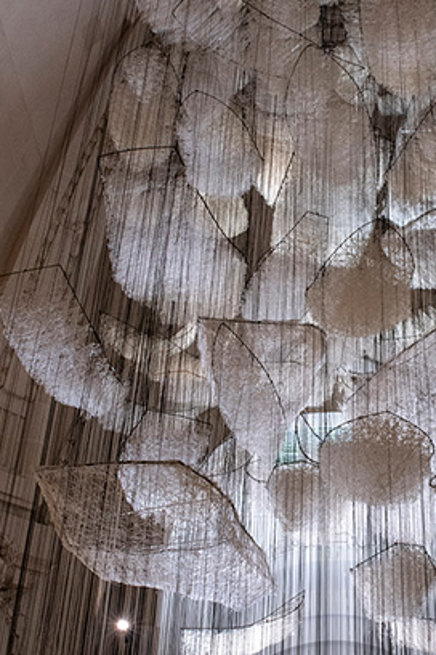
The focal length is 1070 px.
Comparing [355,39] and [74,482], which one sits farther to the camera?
[355,39]

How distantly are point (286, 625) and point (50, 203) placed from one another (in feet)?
14.3

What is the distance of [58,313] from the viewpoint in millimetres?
5140

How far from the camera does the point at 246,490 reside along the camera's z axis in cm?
559

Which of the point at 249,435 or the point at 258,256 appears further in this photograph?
the point at 258,256

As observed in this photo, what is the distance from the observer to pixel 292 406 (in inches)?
196

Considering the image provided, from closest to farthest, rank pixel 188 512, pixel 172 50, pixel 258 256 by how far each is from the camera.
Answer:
1. pixel 188 512
2. pixel 172 50
3. pixel 258 256

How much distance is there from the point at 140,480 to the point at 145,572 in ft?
1.95

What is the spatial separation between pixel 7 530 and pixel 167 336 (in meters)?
2.44

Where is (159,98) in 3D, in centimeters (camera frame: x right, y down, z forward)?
(-32, -129, 617)

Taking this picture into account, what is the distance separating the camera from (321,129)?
5528 millimetres

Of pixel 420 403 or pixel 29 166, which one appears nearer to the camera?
pixel 420 403

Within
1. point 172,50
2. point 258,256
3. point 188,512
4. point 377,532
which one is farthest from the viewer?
point 258,256

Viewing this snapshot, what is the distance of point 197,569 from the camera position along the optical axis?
474 centimetres

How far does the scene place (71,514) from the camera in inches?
188

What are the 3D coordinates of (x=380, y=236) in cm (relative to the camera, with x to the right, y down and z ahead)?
(76, -42, 496)

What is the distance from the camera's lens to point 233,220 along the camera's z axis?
5989 mm

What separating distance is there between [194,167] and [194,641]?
243 centimetres

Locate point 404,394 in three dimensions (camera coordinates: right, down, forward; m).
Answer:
(0.80, 0.29, 4.54)

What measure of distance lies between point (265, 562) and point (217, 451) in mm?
772

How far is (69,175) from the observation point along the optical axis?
8.50m

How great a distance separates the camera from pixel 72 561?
7.05m

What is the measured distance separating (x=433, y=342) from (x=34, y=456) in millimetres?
4496
